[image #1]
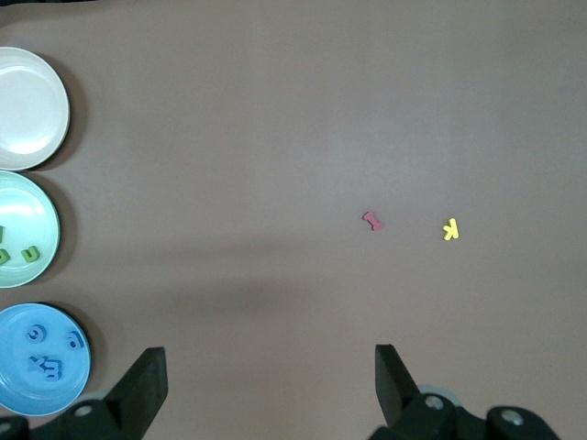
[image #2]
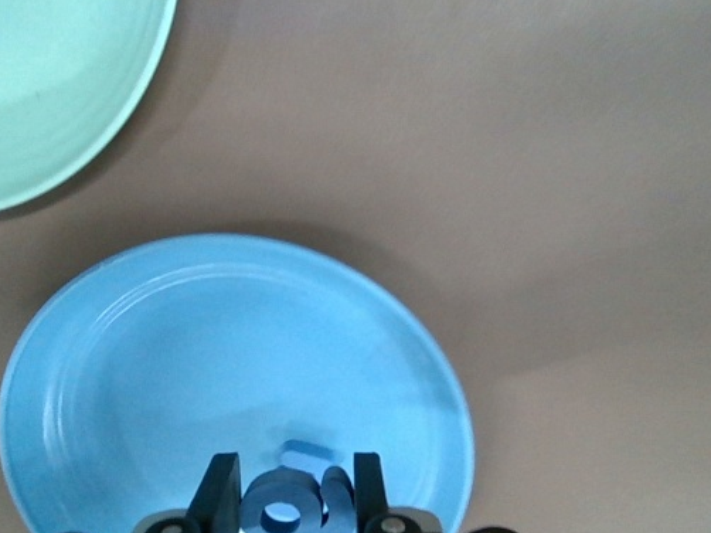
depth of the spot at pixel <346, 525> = 14.4 centimetres
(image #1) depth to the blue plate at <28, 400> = 61.9 centimetres
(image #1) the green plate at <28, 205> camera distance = 60.4 centimetres
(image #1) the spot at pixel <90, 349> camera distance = 62.1 centimetres
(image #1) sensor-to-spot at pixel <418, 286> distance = 59.1 centimetres
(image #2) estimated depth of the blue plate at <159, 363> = 23.1 centimetres
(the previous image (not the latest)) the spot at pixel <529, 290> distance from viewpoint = 58.3 centimetres
